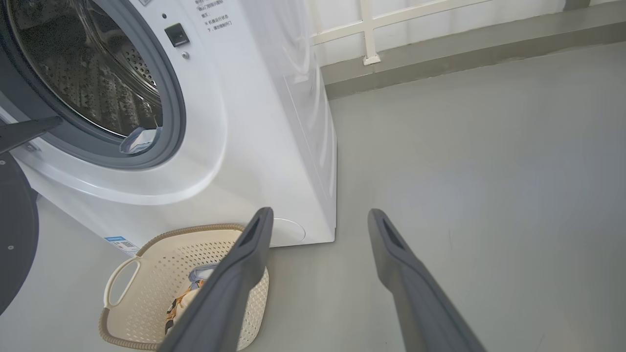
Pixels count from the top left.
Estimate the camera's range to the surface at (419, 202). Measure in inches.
The surface at (419, 202) sits about 21.8 in away.
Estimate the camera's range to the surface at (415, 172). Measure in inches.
The surface at (415, 172) sits about 24.6 in away.
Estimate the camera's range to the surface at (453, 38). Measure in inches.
The surface at (453, 38) sits about 40.0 in away.
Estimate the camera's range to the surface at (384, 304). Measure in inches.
The surface at (384, 304) sits about 16.6 in away.
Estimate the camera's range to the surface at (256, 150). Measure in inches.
The surface at (256, 150) sits about 14.5 in away.
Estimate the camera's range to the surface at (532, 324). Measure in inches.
The surface at (532, 324) sits about 13.2 in away.
